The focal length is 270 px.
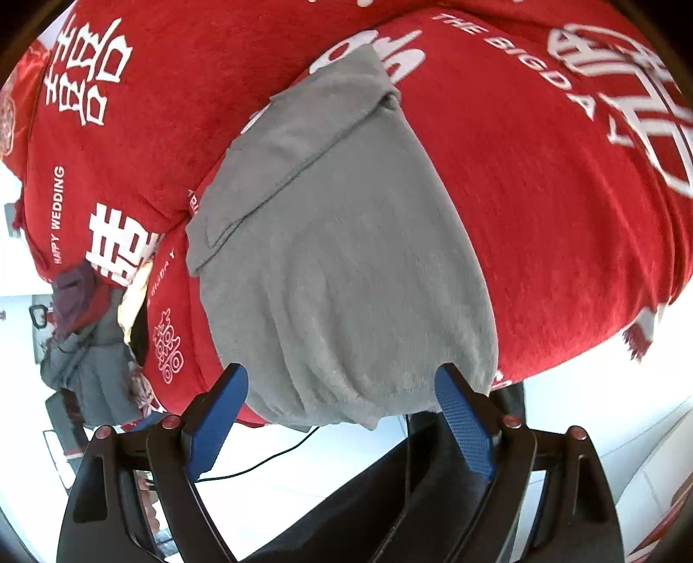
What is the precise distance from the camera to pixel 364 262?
0.801ft

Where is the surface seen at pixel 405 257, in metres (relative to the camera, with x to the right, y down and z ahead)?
(0.054, -0.031, 0.223)

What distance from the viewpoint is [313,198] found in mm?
285

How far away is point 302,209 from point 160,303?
572 mm

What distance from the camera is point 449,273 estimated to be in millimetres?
201

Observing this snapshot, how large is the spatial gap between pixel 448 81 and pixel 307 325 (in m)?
0.309

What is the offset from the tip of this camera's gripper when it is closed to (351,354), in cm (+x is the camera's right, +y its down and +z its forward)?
(0.8, 2.4, 12.8)

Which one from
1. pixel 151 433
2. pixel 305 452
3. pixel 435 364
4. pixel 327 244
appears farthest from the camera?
pixel 305 452

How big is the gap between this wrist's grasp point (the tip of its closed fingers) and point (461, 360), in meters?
0.125

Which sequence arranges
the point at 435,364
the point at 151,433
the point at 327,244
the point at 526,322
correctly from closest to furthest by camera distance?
the point at 151,433 < the point at 526,322 < the point at 435,364 < the point at 327,244

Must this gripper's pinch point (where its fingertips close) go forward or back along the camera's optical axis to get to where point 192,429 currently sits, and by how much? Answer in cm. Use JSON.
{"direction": "back", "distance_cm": 6.3}

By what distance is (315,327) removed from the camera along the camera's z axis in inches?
10.73

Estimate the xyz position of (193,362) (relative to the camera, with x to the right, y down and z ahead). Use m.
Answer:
(-0.326, 0.151, 0.508)

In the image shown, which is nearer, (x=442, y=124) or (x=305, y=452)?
(x=442, y=124)

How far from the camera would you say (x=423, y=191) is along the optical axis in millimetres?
210

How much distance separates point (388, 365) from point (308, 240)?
0.154 metres

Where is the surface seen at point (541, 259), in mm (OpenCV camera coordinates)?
(155, -26, 165)

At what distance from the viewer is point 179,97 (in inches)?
11.48

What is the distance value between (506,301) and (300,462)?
4.190ft

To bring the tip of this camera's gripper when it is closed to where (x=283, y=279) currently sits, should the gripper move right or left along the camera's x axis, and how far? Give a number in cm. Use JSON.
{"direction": "left", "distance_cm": 6.8}

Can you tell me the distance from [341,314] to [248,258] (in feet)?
0.552

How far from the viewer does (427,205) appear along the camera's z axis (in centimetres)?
20.9

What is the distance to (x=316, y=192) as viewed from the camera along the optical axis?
282mm

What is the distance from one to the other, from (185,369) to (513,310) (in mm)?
628

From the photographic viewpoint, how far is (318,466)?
1.055 metres

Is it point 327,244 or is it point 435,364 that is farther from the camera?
point 327,244
